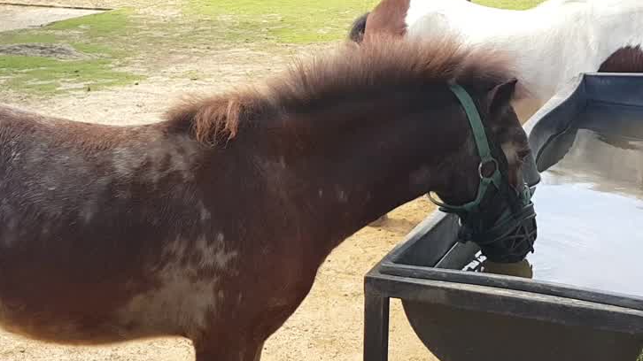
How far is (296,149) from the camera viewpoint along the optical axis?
105 inches

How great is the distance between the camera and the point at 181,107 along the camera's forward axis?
2732 mm

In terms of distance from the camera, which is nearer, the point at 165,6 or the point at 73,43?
the point at 73,43

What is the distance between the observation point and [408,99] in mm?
2716

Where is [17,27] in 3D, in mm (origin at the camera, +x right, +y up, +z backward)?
(-4419, 2220, -13108)

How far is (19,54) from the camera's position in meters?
11.0

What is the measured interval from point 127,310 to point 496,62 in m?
1.32

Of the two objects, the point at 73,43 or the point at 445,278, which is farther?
the point at 73,43

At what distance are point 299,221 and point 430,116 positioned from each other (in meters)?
0.49

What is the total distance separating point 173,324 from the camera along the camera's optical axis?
2.66 meters

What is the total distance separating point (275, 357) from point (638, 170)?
1.86m

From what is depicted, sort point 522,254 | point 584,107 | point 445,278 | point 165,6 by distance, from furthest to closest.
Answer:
1. point 165,6
2. point 584,107
3. point 522,254
4. point 445,278

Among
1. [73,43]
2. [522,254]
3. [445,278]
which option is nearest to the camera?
[445,278]

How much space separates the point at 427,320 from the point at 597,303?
1.60 ft

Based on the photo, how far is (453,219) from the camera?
2954 millimetres

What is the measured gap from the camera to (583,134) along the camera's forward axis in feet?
15.2

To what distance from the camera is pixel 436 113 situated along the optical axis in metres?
2.70

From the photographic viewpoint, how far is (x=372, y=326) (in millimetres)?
2412

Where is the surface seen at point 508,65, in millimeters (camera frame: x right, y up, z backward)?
(563, 347, -2806)

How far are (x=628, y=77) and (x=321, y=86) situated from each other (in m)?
2.83

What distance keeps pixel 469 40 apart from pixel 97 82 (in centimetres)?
506

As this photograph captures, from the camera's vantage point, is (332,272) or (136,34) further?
(136,34)

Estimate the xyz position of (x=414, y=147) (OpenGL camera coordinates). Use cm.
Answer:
(27, 10, -270)
